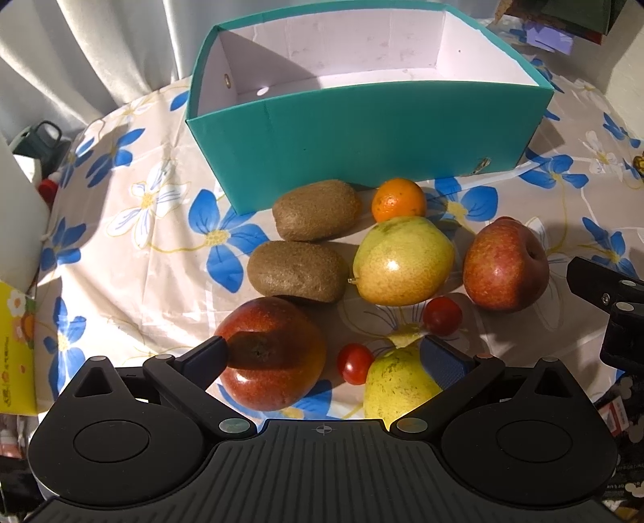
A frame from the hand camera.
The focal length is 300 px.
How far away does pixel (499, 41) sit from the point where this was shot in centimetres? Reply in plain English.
Looking through the camera, pixel (499, 41) is about 19.6 centimeters away.
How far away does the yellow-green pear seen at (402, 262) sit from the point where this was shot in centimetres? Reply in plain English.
Looking through the camera, the yellow-green pear seen at (402, 262) is about 16.7 centimeters away.
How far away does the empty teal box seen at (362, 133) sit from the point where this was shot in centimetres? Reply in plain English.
Looking through the camera, the empty teal box seen at (362, 133) is about 19.1 centimeters away.
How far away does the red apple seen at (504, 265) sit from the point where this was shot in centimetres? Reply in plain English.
Looking through the camera, the red apple seen at (504, 265) is about 16.0 centimeters away.
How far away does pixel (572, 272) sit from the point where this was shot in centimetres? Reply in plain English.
Looking through the camera, pixel (572, 272) is about 10.9 centimeters away.
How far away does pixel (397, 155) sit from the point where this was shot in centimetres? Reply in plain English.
Looking through the camera, pixel (397, 155) is about 21.7 centimeters away.
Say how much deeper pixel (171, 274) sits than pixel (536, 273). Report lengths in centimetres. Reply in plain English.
How much farther pixel (171, 274) is than pixel (536, 273) from the camera: 7.4 centimeters.
